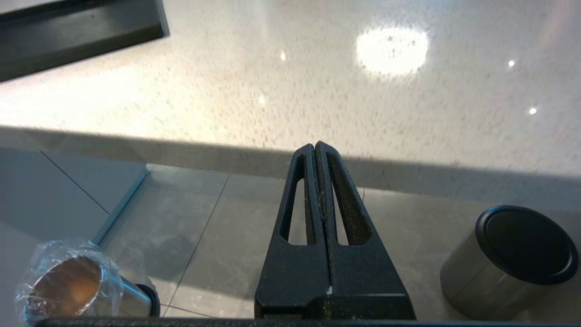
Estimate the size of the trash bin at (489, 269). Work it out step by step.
Actual size ≈ 35.2 cm
Edges: (447, 299), (556, 224)
Size in the image = sqrt((556 - 447)^2 + (299 - 224)^2) = 132 px
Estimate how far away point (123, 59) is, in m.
0.378
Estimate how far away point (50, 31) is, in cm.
46.1
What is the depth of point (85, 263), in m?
0.799
